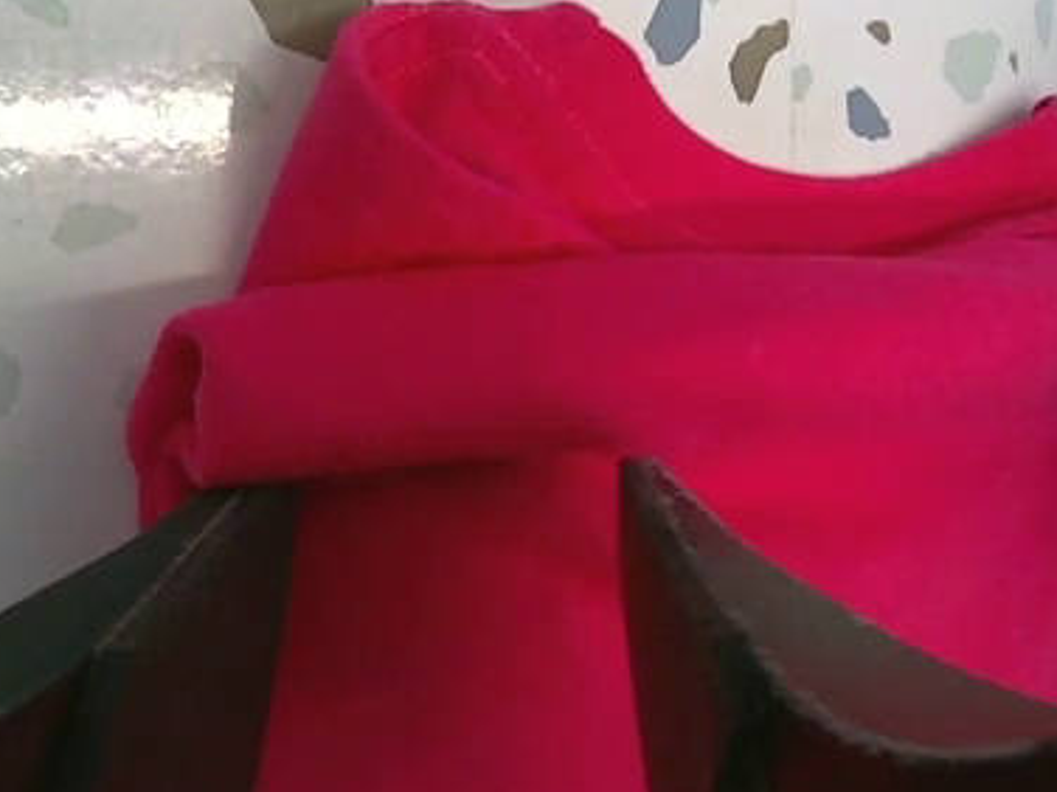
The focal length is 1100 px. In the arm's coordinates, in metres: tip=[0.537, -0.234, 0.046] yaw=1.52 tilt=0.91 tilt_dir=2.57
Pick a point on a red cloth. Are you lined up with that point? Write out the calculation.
Red cloth: pixel (515, 285)
Going straight down, the gripper lands at: (425, 465)
Gap right in the image ~ 0.009 m
Gap up in the image ~ 0.025 m
Image right, in the arm's axes = (cos(yaw), sin(yaw)) = (cos(1.52), sin(1.52)) = (0.051, 0.999)
Image up, in the arm's axes = (-sin(yaw), cos(yaw)) = (-0.999, 0.051)
Move = gap right * image right + gap up * image up = 0.009 * (0.051, 0.999) + 0.025 * (-0.999, 0.051) = (-0.025, 0.010) m
Target = tip + move = (0.537, -0.234) + (-0.025, 0.010) = (0.512, -0.224) m
Distance to move = sqrt((-0.025)**2 + 0.010**2) = 0.027 m
Lined up (within 0.02 m)? 0.027 >= 0.02, so no
